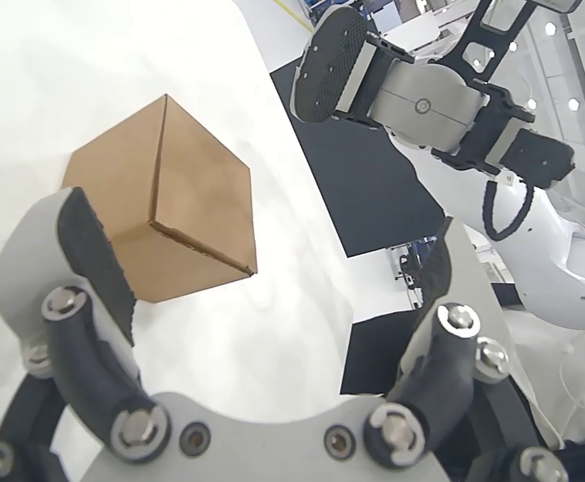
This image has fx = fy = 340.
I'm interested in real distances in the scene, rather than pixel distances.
The Euclidean distance from the spot at <491, 380> to the spot at <395, 52> measures 6.7 inches.
The Euclidean distance from the spot at <16, 172> to the spot at <459, 123> measures 9.6 inches.
The Euclidean distance from the spot at <401, 301> to the spot at <218, 42> measures 216.1 inches.
By my estimate, the spot at <491, 380> is 3.2 inches from the camera.
The spot at <459, 123> sits 7.4 inches from the camera.
The range from the camera to the spot at <401, 301> is 216.4 inches.
Measured from the camera, the spot at <218, 42> is 17.5 inches away.
From where the picture was taken, the spot at <395, 52> is about 7.2 inches away.
